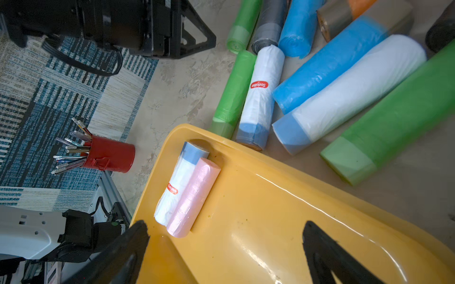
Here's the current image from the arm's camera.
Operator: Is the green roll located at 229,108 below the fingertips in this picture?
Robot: no
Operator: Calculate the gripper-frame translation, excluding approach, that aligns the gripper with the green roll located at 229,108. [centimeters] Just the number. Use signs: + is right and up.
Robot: (+0.7, +1.2)
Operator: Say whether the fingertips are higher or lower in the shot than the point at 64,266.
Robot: higher
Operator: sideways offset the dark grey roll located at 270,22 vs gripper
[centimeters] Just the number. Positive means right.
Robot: +7.5
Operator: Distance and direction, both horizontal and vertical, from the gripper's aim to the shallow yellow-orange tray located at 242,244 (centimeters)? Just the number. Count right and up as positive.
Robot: (+2.5, -14.2)
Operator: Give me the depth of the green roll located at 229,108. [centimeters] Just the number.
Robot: 27.8
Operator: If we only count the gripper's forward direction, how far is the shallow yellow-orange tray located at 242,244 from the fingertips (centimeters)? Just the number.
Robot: 8.3
